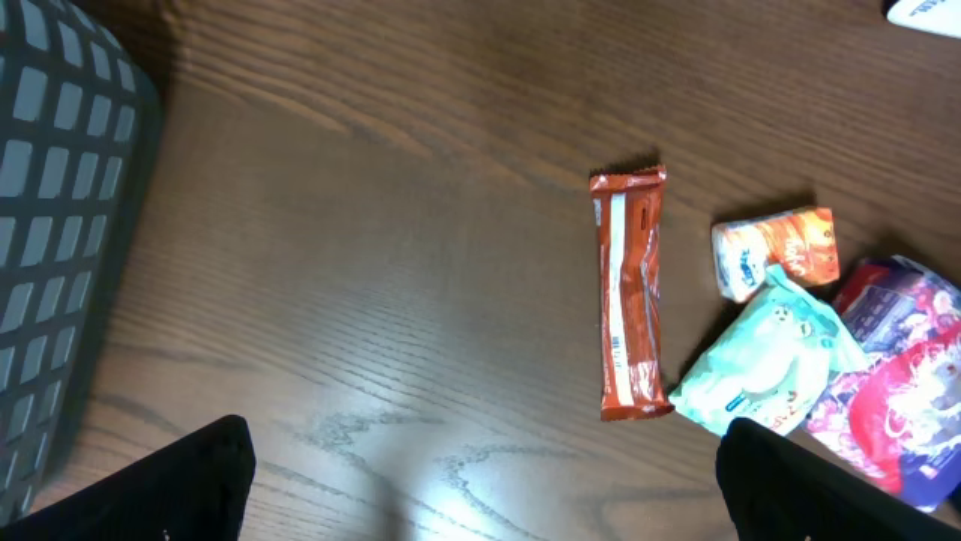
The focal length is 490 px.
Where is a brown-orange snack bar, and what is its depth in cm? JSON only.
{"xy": [628, 194], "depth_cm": 33.6}
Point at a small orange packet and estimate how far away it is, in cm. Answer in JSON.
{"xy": [789, 238], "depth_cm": 32.6}
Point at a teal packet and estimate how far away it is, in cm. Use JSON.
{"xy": [756, 377], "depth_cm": 32.6}
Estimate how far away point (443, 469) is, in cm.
36.7
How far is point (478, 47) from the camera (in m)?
0.34
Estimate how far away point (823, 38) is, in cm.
34.5
